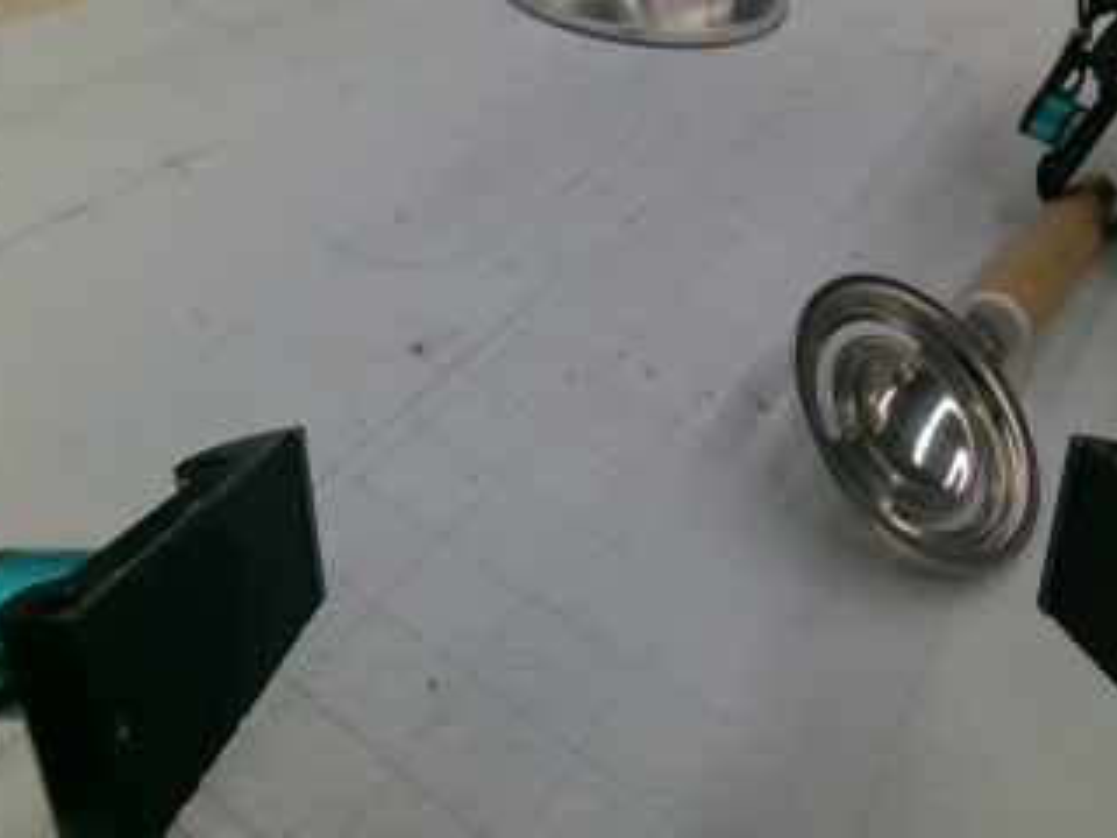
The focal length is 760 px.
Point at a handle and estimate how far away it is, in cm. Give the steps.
Pixel: (1021, 284)
Edge pixels: (1017, 237), (1075, 282)
Size in the image = √((1075 - 1017)² + (282 - 237)²) = 73 px
Physical size ≈ 2.2 cm
Depth = focal length · physical size / size in the image = 760 · 2.2 / 73 = 22.9 cm
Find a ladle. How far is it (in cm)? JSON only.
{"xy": [919, 431], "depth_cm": 18.6}
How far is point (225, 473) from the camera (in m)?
0.075
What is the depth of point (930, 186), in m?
0.278
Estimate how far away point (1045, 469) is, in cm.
18.9
